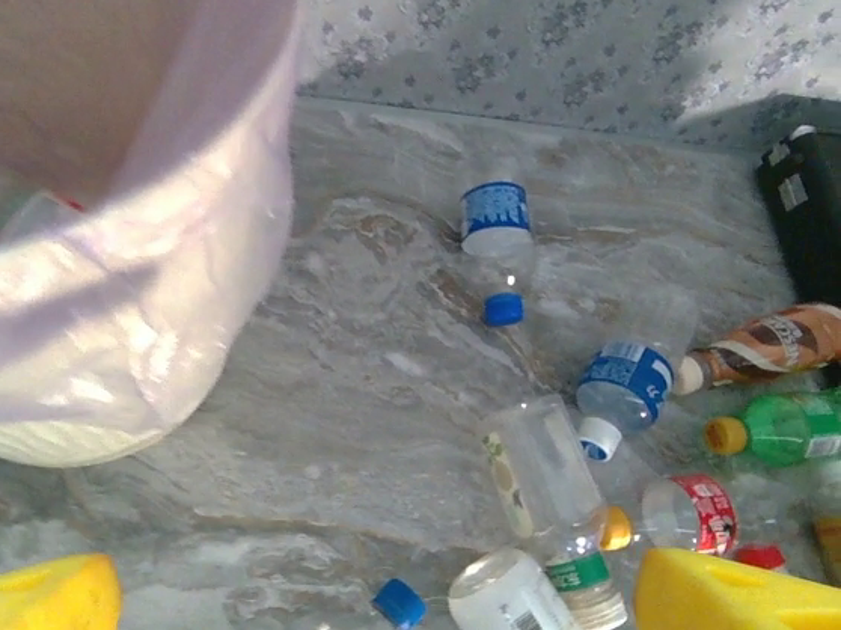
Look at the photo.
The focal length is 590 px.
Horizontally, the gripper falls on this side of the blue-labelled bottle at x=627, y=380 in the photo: left
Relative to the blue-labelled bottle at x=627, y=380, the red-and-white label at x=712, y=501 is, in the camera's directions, 5.4cm right, 8.7cm down and 1.9cm back.
